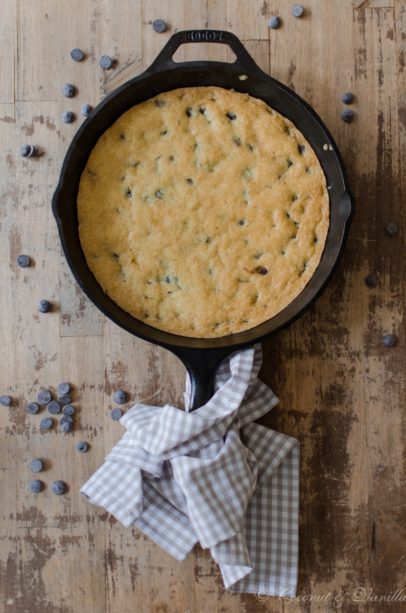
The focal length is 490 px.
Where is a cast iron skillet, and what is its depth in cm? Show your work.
Position in the image: (193, 76)
Edges: (202, 30), (202, 404)
Span in the image = 404 - 30 = 374 px
Actual span: about 33.7 cm
Distance from the camera = focal length * actual span / span in the image = 490 * 33.7 / 374 = 44.2 cm
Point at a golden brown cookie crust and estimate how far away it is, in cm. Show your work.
Position in the image: (202, 212)
Edges: (79, 186), (324, 238)
Span in the image = sqrt((324 - 79)^2 + (238 - 186)^2) = 250 px
Actual span: about 23.2 cm
Distance from the camera = focal length * actual span / span in the image = 490 * 23.2 / 250 = 45.5 cm
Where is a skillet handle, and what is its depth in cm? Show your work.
Position in the image: (204, 37)
Edges: (161, 51), (247, 51)
Span in the image = 247 - 161 = 86 px
Actual span: about 7.4 cm
Distance from the camera = focal length * actual span / span in the image = 490 * 7.4 / 86 = 42.2 cm
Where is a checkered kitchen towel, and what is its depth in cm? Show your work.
Position in the image: (211, 480)
Edges: (139, 403), (295, 589)
Span in the image = sqrt((295 - 139)^2 + (589 - 403)^2) = 243 px
Actual span: about 22.7 cm
Distance from the camera = focal length * actual span / span in the image = 490 * 22.7 / 243 = 45.8 cm
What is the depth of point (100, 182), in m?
0.448
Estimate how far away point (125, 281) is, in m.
0.450
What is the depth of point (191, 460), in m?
0.435
